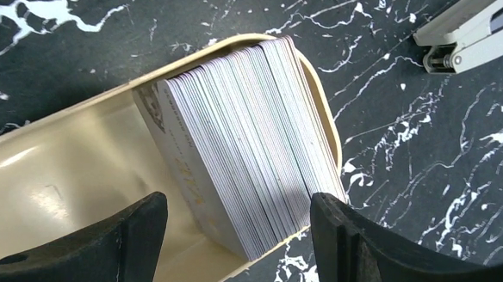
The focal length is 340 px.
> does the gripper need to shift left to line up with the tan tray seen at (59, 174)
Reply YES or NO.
YES
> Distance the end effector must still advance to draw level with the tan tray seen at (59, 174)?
about 1.6 cm
